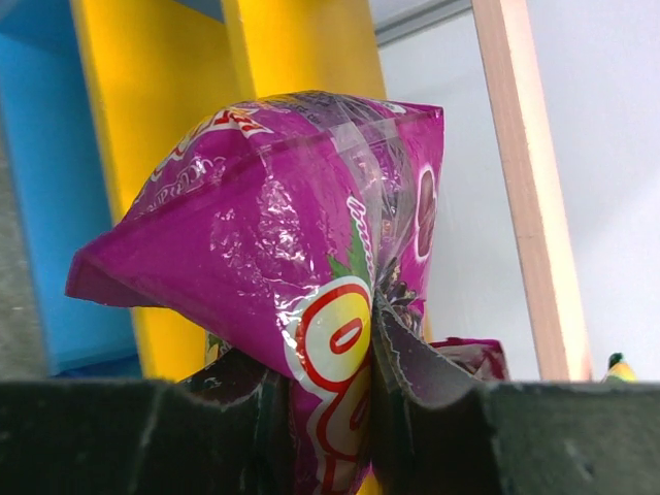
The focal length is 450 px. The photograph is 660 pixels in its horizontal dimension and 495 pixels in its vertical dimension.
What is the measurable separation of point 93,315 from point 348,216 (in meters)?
0.399

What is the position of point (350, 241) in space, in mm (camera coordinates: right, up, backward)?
(4, 1, -95)

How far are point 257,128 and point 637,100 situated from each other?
65.9 cm

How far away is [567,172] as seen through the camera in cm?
61.6

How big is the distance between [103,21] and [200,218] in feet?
1.063

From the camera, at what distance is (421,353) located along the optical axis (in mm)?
91

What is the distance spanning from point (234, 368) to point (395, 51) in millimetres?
736

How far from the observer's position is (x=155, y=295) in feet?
0.278

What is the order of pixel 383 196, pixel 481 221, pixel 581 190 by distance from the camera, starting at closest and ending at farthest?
pixel 383 196, pixel 581 190, pixel 481 221

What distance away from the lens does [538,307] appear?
187 millimetres

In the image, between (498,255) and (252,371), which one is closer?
(252,371)

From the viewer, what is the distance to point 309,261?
86mm

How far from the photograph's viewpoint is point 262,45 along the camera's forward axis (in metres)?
0.259

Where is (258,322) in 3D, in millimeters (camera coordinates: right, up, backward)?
(-13, -14, -81)

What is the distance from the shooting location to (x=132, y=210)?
0.094 meters

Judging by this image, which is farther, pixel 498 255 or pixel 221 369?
pixel 498 255

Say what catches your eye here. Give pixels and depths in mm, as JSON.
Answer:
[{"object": "held purple bag", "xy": [265, 249], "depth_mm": 83}]

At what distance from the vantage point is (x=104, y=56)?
324 mm
